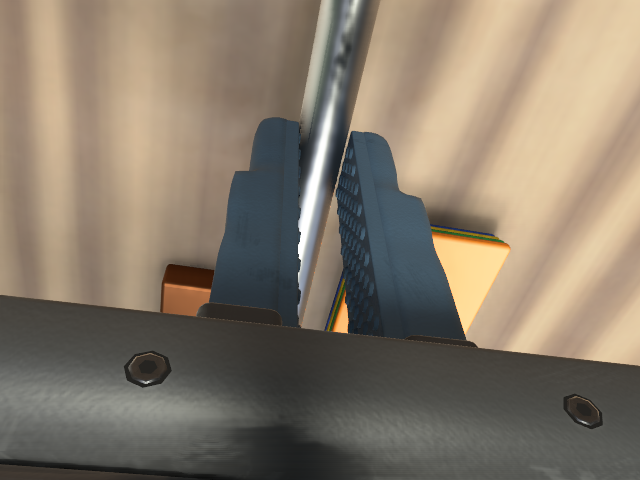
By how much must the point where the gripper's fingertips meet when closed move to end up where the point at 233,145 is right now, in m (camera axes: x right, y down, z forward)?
(-0.035, -0.016, 0.075)

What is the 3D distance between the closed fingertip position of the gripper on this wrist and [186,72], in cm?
8.5

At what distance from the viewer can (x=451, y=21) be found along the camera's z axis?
0.651ft

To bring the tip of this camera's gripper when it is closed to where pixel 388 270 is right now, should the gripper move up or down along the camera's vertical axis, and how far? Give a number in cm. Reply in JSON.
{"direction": "down", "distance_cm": 2.8}

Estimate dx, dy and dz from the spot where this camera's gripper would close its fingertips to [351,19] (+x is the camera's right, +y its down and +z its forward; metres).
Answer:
(0.007, -0.027, -0.027)

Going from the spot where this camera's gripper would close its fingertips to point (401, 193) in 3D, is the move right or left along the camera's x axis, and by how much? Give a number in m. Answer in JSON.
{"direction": "right", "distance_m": 0.019}

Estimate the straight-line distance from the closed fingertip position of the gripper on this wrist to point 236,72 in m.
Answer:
0.076

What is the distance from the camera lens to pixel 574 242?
0.262m

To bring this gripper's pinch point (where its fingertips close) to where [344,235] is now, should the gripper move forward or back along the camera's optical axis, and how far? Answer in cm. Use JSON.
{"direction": "back", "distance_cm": 2.0}

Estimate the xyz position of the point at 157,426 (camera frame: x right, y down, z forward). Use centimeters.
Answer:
(-1.6, 1.8, 5.4)

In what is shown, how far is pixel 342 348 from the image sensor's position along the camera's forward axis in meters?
0.066

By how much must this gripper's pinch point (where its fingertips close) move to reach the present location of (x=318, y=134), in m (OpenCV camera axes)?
(0.000, -0.004, -0.010)

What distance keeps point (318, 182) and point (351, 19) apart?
43mm

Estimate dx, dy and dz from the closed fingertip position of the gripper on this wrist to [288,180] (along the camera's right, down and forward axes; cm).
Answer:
(-0.6, 1.0, -3.1)

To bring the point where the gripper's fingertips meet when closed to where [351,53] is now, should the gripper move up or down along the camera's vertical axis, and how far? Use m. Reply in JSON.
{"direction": "up", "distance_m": 0.021}

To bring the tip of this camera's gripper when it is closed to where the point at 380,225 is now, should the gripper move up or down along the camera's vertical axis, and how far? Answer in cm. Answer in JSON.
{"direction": "down", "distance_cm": 1.9}

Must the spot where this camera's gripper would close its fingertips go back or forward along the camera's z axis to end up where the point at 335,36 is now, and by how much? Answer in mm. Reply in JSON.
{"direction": "back", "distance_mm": 24}

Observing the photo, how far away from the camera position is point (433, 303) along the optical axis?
0.313 ft
